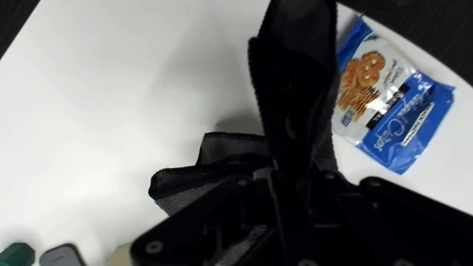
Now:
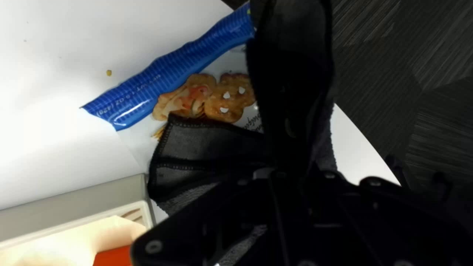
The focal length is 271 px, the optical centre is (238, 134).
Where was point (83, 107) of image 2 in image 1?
hidden
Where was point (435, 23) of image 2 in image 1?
out of view
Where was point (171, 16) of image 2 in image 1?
hidden
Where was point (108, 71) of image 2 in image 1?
hidden
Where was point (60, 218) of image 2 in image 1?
hidden
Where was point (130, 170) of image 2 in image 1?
hidden
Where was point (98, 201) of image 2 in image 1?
hidden
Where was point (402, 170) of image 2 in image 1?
out of view
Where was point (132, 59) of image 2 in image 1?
hidden
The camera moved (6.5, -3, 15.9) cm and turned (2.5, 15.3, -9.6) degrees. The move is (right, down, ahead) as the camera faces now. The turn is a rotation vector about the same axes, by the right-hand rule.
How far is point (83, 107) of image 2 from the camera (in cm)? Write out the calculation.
Match in image 1: hidden, so can't triangulate
Estimated depth ≈ 20.4 cm
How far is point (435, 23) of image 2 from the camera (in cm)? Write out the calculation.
Match in image 1: out of view, so can't triangulate
Estimated depth ≈ 122.9 cm
